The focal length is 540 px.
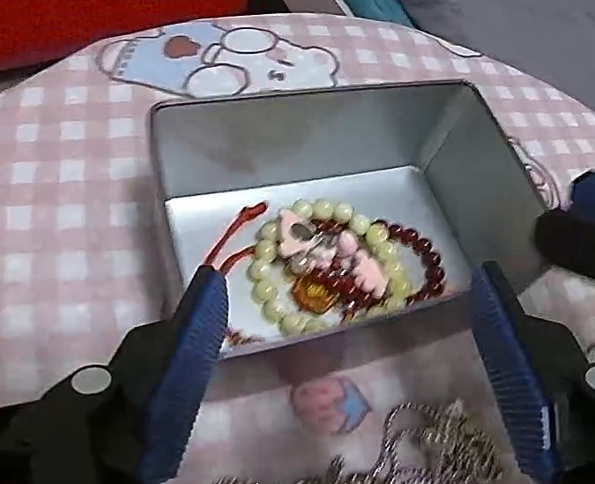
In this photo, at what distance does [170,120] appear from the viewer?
7.53 inches

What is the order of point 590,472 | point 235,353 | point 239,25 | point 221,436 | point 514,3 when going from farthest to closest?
1. point 514,3
2. point 239,25
3. point 221,436
4. point 235,353
5. point 590,472

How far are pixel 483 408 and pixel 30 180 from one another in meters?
0.225

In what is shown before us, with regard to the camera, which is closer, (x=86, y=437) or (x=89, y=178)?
(x=86, y=437)

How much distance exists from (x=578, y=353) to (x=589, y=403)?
0.49 inches

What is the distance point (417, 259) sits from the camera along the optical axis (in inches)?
9.88

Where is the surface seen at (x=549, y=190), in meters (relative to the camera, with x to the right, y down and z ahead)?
(0.148, -0.026, 0.297)

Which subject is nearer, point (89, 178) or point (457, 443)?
point (457, 443)

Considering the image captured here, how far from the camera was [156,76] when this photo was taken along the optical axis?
0.273 meters

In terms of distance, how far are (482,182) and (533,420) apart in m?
0.172

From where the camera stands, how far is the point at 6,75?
1057 mm

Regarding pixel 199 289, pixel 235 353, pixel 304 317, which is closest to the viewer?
pixel 199 289

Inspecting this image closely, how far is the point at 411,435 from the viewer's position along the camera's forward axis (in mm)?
212

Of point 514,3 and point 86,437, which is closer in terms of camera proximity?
point 86,437

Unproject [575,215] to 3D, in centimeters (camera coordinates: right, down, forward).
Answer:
(7.3, -0.5, 13.1)

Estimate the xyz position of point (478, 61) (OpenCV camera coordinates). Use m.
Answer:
(0.124, -0.122, 0.346)

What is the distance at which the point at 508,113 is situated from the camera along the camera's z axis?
32.4 cm

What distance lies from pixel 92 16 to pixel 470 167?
0.989 metres

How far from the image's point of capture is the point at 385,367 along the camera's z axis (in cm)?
22.6

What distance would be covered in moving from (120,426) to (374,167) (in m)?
0.213

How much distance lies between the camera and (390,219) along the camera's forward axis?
0.262m

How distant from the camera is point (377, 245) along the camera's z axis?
0.237 m

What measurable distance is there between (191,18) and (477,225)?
104.1 cm
